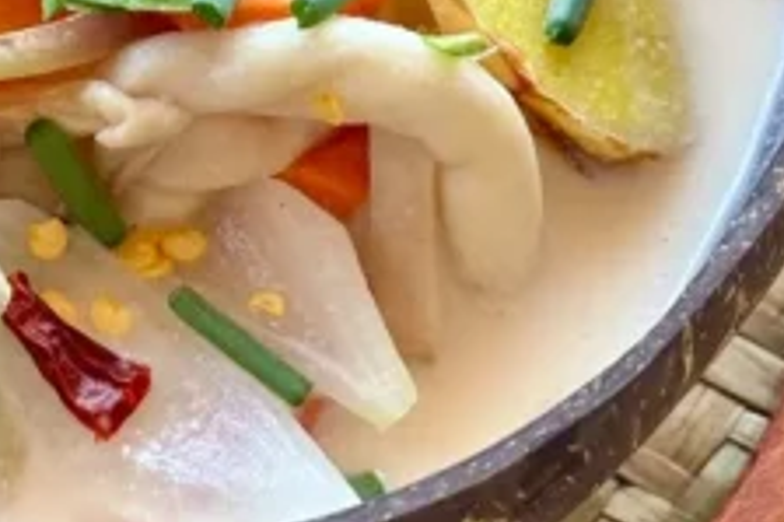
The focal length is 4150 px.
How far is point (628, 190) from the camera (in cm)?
33.0
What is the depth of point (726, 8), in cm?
33.8
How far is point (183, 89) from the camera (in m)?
0.32
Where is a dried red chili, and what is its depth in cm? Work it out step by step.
Location: (75, 362)
Opposite edges: (12, 299), (131, 415)
Span in pixels = √((131 - 12)² + (415 - 299)²) = 166 px
True span ≈ 1.3 cm
Distance = focal length × true span / span in pixels = 4150 × 1.3 / 166 = 32.5 cm
